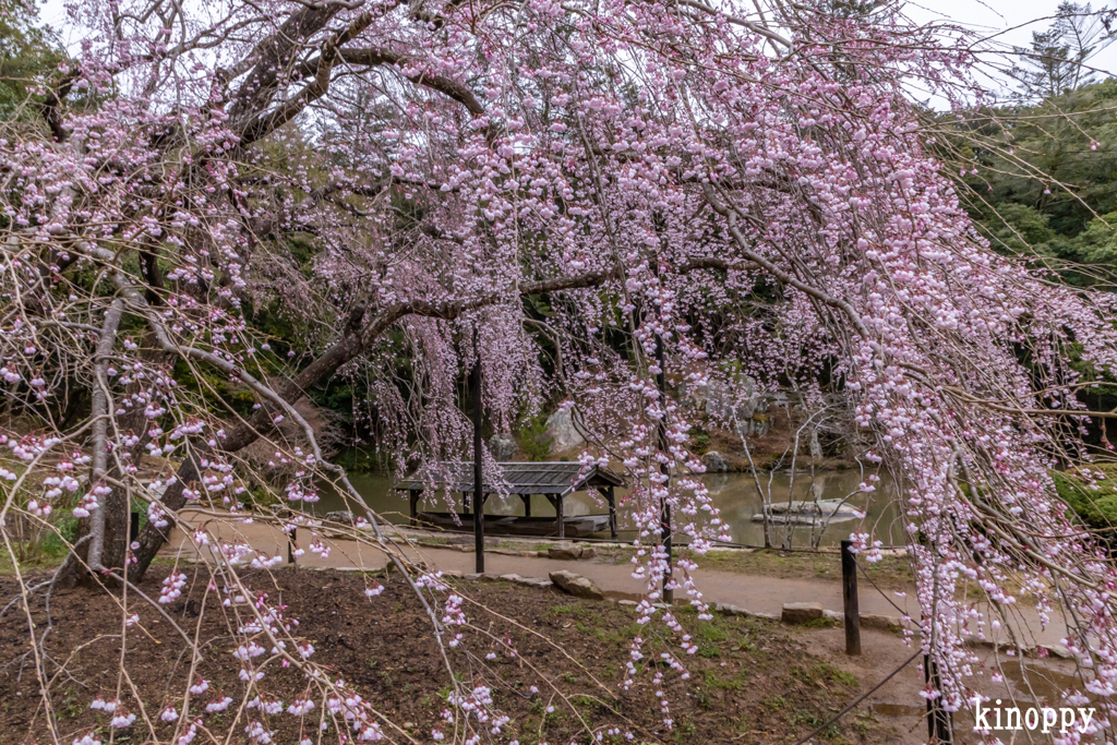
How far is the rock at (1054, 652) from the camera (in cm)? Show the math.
Edge pixels: (1035, 650), (1073, 653)
Physical span ≈ 21.9 cm
Apparent span = √((1073 − 1035)² + (653 − 650)²) = 38 px
Focal length ≈ 650 px
Depth = focal length × physical span / apparent span = 650 × 21.9 / 38 = 374.6 cm
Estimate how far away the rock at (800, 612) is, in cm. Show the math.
Edge pixels: (781, 613), (822, 613)
Physical span ≈ 27.9 cm
Apparent span = 822 − 781 = 41 px
Depth = focal length × physical span / apparent span = 650 × 27.9 / 41 = 442.3 cm
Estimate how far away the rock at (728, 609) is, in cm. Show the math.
Edge pixels: (709, 606), (753, 614)
Physical span ≈ 31.5 cm
Apparent span = √((753 − 709)² + (614 − 606)²) = 45 px
Depth = focal length × physical span / apparent span = 650 × 31.5 / 45 = 455.0 cm
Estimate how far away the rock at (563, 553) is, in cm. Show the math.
Edge pixels: (547, 552), (582, 551)
Physical span ≈ 36.0 cm
Apparent span = √((582 − 547)² + (552 − 551)²) = 35 px
Depth = focal length × physical span / apparent span = 650 × 36.0 / 35 = 668.6 cm
